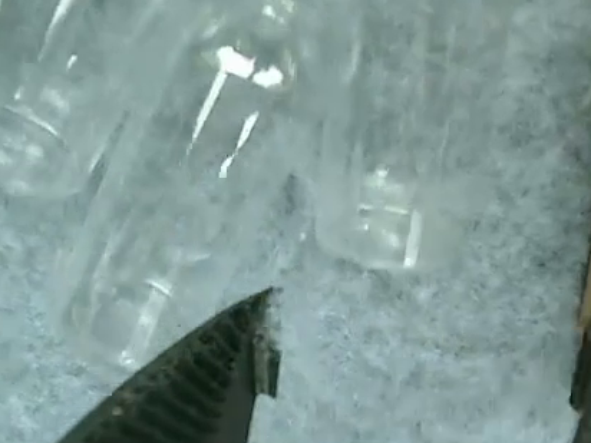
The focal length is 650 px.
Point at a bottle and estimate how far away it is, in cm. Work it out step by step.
Position in the image: (402, 146)
Edge pixels: (359, 47), (499, 67)
Span in the image = √((499 − 359)² + (67 − 47)²) = 141 px
Physical span ≈ 3.9 cm
Depth = focal length × physical span / span in the image = 650 × 3.9 / 141 = 18.0 cm
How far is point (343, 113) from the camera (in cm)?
18.5
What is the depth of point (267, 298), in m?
0.121
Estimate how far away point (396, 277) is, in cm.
20.1
